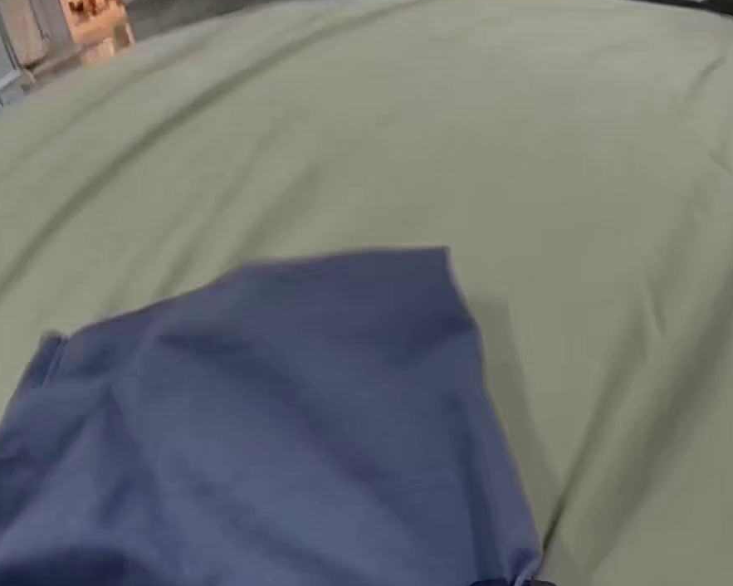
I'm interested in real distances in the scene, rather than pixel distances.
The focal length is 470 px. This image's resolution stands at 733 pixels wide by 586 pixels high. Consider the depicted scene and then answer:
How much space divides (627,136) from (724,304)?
0.13 m

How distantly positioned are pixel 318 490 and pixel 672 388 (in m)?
0.11

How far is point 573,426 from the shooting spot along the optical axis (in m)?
0.12

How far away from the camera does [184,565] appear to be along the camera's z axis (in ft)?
0.36

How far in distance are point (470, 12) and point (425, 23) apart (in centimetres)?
6.8

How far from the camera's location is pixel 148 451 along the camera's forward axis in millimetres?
137

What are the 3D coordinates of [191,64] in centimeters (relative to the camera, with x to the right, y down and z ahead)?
(-20.8, -25.7, 48.9)

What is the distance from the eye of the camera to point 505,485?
0.350ft

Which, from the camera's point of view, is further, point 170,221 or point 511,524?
point 170,221

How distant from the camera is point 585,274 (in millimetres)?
161

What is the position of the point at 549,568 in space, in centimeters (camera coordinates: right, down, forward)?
(4.2, 6.6, 9.4)

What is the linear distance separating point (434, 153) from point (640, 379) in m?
0.16

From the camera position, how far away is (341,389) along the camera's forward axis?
0.14 meters

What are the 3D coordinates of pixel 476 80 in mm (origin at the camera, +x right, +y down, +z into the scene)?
(67, -151, 309)

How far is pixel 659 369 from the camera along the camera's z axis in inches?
4.99

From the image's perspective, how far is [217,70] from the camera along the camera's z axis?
43.6 centimetres

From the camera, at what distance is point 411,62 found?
13.79 inches

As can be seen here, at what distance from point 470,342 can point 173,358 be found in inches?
3.94

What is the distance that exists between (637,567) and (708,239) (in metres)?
0.15

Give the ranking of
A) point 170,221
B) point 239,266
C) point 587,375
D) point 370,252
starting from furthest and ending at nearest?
point 170,221
point 239,266
point 370,252
point 587,375

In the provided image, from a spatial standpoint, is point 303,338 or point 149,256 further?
point 149,256

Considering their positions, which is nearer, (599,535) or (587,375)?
(599,535)

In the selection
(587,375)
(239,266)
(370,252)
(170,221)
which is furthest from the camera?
(170,221)
